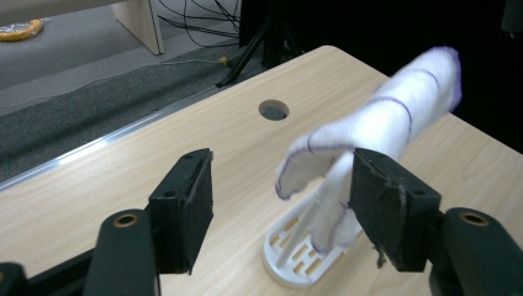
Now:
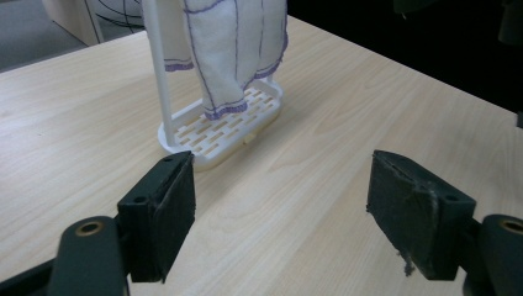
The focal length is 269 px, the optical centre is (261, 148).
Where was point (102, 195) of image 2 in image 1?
out of view
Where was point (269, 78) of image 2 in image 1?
hidden
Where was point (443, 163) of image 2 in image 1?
out of view
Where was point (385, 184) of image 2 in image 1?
on the gripper
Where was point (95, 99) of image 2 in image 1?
hidden
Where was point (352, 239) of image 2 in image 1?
out of view
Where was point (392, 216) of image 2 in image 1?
on the gripper
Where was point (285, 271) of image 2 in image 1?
out of view
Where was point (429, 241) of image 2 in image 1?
on the gripper
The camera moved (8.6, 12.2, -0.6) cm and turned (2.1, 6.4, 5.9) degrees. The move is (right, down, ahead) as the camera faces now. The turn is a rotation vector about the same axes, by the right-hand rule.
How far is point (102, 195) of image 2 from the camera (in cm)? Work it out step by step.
Same point in image 1: out of view, so can't triangulate
Depth ≈ 23.6 cm
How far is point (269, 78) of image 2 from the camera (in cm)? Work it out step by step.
Same point in image 1: hidden, so can't triangulate
Depth ≈ 33.9 cm
